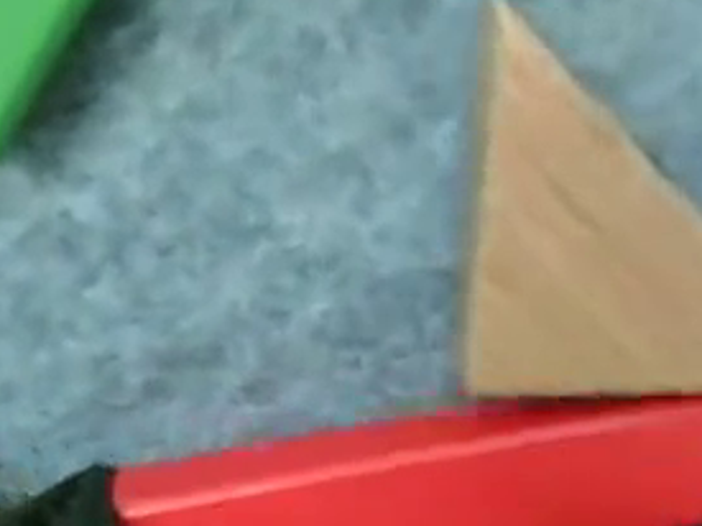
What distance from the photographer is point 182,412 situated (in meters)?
0.12

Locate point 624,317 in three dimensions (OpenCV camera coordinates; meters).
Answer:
(0.024, 0.005, 0.105)

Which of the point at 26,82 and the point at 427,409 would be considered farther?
the point at 427,409

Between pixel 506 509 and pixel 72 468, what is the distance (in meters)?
0.04

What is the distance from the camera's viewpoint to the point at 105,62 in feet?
0.33

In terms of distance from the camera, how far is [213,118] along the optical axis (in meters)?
0.10

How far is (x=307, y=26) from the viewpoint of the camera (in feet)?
0.33

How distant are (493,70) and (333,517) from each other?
0.04m

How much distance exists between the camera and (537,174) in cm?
10.1

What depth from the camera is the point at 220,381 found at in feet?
0.37

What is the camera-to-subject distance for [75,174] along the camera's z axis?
104 millimetres

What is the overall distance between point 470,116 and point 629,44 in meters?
0.01

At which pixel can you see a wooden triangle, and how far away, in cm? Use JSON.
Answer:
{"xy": [588, 256], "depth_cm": 10.4}

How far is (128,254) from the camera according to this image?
0.353 ft

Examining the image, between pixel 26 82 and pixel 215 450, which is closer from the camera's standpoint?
pixel 26 82

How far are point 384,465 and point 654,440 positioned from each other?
0.02m

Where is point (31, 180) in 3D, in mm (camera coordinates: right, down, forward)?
(-29, -8, 104)
